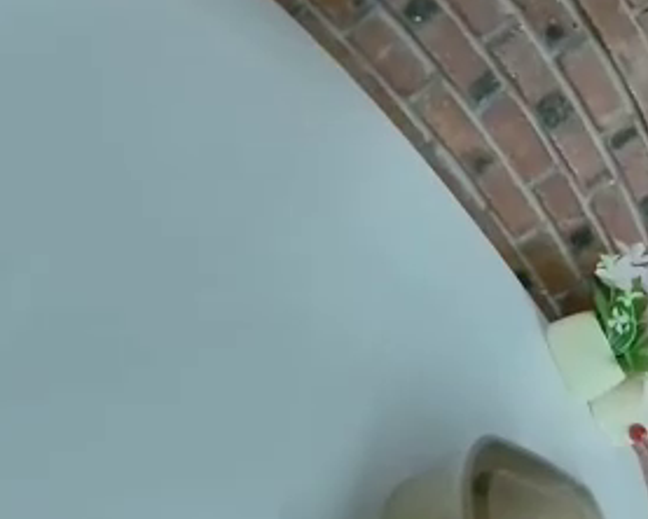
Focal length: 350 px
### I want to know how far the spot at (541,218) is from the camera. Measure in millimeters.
Its depth is about 435 millimeters.

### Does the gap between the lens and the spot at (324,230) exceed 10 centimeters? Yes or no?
Yes.

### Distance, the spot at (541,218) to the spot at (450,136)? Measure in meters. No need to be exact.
They're about 0.17 meters apart.

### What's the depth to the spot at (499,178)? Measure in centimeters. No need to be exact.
Depth: 44 centimeters.

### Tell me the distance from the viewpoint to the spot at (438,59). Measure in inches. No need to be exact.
Around 16 inches.

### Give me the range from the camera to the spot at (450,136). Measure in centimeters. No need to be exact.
The depth is 44 centimeters.

